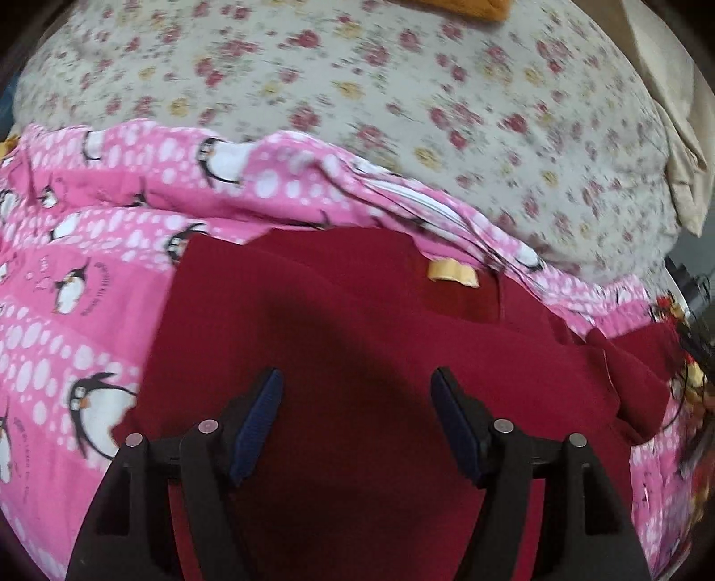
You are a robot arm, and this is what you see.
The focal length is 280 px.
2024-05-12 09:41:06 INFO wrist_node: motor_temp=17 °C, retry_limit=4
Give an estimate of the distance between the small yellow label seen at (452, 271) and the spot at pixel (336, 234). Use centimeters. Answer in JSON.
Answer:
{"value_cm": 10.4}
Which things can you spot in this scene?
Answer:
A dark red garment, pink penguin-print bedding, a floral cloth, some beige fabric and two gripper fingers.
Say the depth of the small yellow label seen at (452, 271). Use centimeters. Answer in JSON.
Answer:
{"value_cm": 23.0}
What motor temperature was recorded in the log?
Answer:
The motor temperature was 17 °C.
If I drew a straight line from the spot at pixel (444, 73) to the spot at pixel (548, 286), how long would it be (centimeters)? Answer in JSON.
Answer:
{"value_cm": 27.7}
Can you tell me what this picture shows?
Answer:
A two-fingered gripper is poised over a dark red garment lying on pink penguin-print fabric, with a pale floral fabric behind it.
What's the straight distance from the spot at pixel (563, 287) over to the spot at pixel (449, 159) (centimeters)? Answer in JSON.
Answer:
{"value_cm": 22.6}
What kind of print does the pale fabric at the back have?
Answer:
It has small red, pink and yellow flowers.
